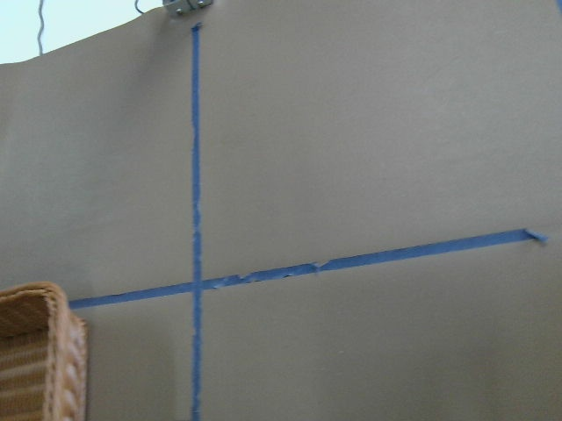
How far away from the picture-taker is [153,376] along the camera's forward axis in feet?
1.31

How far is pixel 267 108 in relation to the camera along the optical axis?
1.529 ft

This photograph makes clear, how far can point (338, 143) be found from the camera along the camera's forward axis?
0.42 metres

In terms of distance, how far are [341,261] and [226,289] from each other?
119mm

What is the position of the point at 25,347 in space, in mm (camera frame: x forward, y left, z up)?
(448, 285, -154)

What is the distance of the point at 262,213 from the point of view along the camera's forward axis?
1.389 ft

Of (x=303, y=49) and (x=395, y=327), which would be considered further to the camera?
(x=303, y=49)

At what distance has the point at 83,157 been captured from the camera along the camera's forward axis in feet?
1.75

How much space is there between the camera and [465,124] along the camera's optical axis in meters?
0.39

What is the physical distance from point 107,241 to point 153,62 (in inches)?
9.88

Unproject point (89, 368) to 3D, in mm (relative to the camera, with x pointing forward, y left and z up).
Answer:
(426, 203, -168)

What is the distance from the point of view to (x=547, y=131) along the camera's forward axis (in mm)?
361

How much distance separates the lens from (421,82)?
416 mm

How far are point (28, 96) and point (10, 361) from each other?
0.39 metres

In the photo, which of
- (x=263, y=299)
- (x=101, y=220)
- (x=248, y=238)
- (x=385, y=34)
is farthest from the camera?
(x=101, y=220)

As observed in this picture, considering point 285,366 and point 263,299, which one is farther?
point 263,299

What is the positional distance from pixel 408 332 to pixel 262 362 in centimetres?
13.4

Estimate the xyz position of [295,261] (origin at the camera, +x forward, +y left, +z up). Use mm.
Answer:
(395, -13, -51)

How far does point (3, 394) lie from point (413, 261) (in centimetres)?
45.1

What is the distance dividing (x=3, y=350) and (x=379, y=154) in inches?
18.44

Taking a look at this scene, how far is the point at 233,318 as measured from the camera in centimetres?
39.5

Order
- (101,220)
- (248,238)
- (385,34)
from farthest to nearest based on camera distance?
(101,220) > (385,34) > (248,238)

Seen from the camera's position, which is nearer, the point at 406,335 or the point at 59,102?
the point at 406,335
